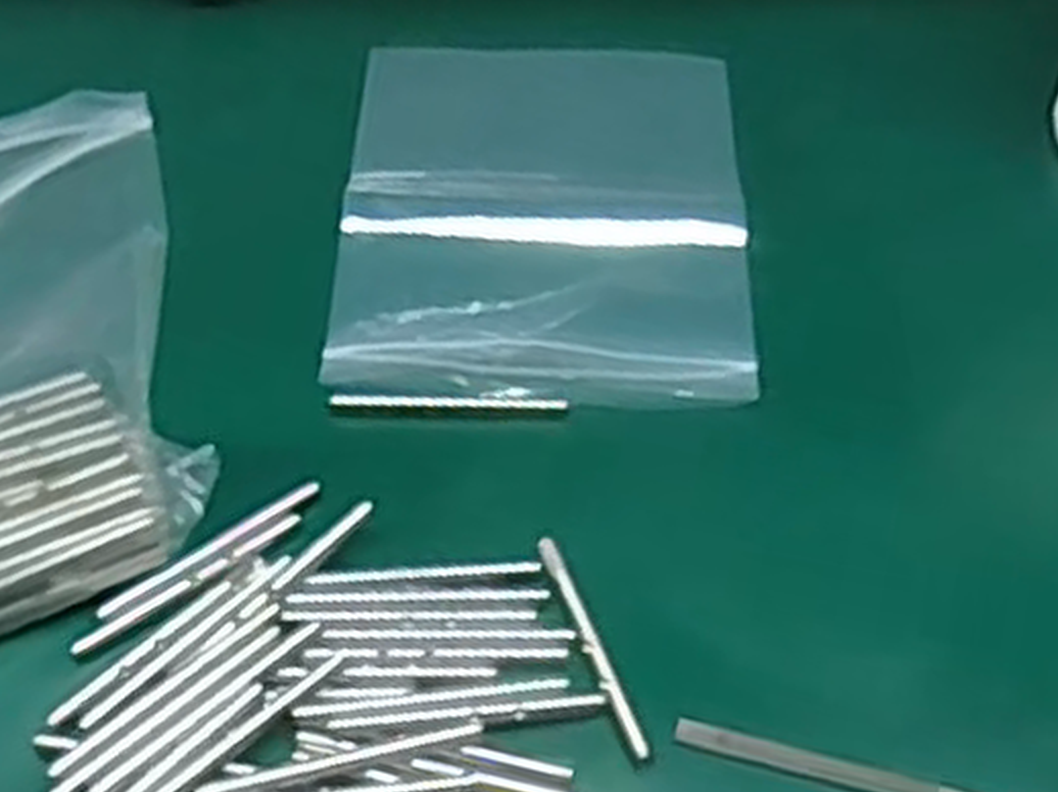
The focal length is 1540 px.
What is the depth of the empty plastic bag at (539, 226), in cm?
58.6
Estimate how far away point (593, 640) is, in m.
0.454
